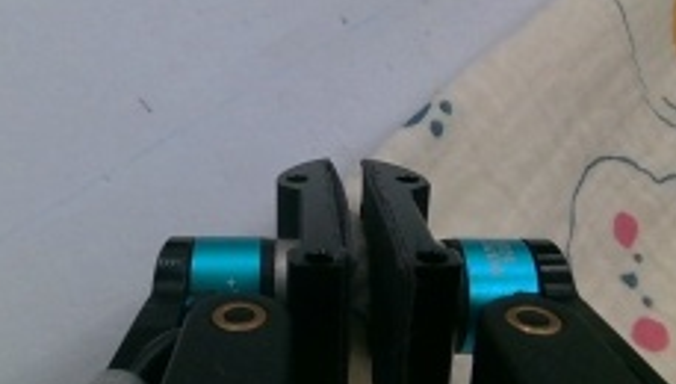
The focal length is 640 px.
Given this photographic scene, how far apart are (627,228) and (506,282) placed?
0.09 meters

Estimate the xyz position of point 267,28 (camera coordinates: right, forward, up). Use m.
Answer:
(-0.021, 0.186, 0.048)

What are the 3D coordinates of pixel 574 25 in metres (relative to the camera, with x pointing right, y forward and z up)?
(0.062, 0.176, 0.045)

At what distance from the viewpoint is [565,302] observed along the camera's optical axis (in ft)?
0.27

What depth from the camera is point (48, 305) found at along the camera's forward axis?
13.2 cm

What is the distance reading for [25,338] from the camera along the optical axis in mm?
128

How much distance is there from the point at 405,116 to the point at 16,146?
0.330 feet

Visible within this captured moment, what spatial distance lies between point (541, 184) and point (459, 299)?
8.4 centimetres

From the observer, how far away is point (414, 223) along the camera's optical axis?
8.9 cm

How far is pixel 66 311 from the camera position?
5.20 inches

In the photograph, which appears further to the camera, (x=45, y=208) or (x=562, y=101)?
(x=562, y=101)

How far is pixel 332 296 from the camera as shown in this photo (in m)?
0.08

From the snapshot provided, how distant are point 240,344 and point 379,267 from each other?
3.1 cm

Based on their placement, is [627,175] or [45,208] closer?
[45,208]

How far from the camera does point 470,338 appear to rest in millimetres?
82

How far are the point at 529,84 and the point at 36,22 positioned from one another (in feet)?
0.44

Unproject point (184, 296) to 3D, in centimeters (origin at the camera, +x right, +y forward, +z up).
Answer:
(-2.0, 8.1, -1.3)

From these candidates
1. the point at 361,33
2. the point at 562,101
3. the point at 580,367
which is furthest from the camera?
the point at 361,33

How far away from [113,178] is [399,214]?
0.09 meters

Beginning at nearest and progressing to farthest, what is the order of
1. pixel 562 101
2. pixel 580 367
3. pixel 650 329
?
1. pixel 580 367
2. pixel 650 329
3. pixel 562 101

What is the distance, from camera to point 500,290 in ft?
0.27

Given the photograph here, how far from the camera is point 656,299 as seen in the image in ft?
0.49
